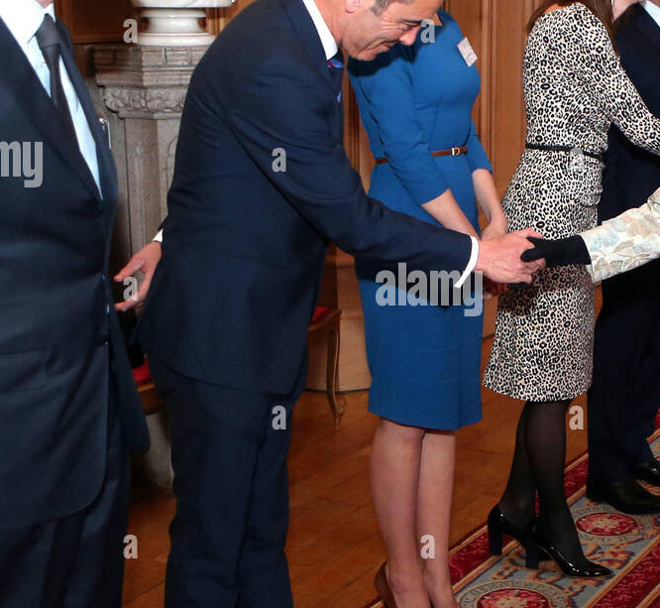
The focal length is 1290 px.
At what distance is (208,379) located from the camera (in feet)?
8.87

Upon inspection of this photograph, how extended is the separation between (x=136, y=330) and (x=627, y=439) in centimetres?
255

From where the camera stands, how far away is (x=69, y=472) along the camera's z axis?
87.4 inches

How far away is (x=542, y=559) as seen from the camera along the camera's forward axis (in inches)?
162

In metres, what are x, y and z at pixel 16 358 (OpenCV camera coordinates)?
(-0.50, 0.09, 2.10)

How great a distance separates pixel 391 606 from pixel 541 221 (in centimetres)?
123

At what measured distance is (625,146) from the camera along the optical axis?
4.47 m

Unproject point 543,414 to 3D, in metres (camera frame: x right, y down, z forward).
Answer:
(0.65, 0.33, 3.89)

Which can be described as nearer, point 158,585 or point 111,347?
point 111,347

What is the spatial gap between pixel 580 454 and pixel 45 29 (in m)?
3.52

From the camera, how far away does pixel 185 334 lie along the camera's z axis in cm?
270

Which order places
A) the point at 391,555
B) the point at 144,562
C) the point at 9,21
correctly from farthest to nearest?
the point at 144,562
the point at 391,555
the point at 9,21

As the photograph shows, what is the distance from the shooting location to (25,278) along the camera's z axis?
210 cm

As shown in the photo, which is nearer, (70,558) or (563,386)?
(70,558)

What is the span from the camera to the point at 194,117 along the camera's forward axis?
2.72 m

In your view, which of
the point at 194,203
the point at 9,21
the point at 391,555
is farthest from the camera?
the point at 391,555

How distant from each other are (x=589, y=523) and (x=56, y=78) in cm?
285

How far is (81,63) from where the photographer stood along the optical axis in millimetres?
4905

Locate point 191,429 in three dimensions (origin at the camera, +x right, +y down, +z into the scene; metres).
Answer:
(-0.29, 0.27, 2.77)

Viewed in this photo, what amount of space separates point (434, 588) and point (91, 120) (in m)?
1.78

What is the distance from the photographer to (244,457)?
9.10 feet

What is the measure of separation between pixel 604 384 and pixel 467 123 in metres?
1.51

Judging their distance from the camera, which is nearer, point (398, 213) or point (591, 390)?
point (398, 213)
